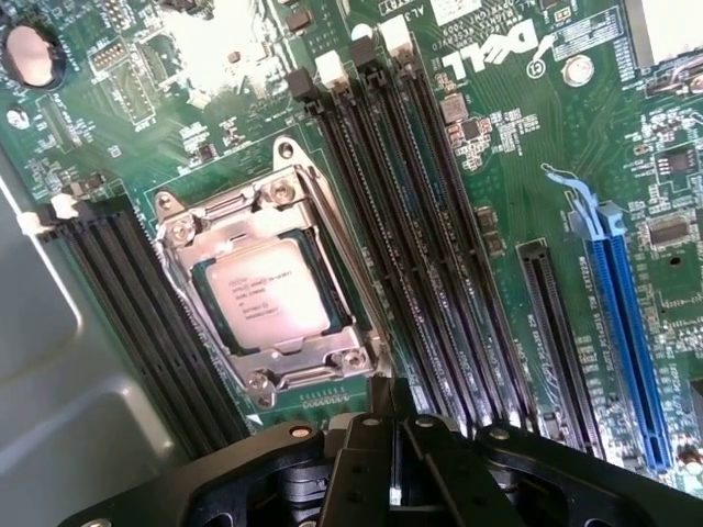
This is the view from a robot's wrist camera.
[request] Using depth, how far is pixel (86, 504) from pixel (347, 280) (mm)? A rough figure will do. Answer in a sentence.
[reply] I get 144 millimetres.
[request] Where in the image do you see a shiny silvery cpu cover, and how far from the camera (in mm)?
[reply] (221, 225), 159 millimetres
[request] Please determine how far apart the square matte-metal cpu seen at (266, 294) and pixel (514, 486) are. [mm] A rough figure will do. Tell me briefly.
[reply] Roughly 104 millimetres.
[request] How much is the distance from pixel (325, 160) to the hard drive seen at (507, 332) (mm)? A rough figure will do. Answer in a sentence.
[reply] This photo doesn't show any hard drive.
